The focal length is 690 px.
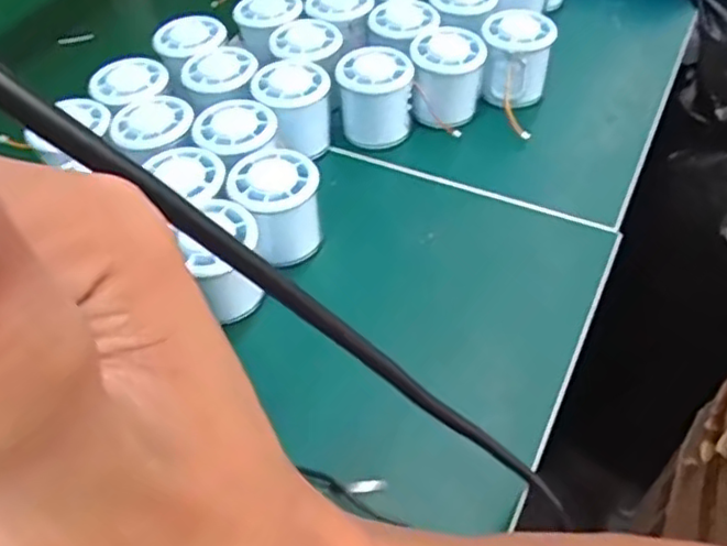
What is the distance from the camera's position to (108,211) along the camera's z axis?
0.374 feet

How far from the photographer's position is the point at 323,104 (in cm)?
52.1

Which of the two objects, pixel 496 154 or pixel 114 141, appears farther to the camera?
pixel 496 154

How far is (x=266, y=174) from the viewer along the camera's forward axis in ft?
1.437

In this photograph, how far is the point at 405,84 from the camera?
1.663 ft

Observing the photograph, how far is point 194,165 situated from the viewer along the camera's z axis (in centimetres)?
44.9

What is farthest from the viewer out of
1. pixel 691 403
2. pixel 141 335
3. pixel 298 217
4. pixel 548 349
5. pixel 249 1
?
pixel 691 403

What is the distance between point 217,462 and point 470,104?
1.574 ft

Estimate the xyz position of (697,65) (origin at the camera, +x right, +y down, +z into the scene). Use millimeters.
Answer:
(321, -199, 663)

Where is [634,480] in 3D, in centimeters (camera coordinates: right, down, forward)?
(41.0, 31.4, 104.5)

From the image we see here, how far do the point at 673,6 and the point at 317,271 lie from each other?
1.514 ft

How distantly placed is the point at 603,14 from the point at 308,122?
32.0cm

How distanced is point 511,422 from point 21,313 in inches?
13.55

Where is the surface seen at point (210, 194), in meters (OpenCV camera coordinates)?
(-0.095, -0.049, 0.429)

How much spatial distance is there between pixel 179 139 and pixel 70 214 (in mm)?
376

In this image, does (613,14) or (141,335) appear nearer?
(141,335)

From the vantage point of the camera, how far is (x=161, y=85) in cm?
51.1

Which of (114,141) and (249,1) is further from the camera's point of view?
(249,1)

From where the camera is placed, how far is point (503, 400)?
1.283 ft

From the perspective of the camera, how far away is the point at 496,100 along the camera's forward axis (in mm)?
557

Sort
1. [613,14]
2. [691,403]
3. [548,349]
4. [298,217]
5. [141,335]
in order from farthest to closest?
[691,403], [613,14], [298,217], [548,349], [141,335]

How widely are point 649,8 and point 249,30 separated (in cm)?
38.2

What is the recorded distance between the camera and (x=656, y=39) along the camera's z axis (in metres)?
0.632
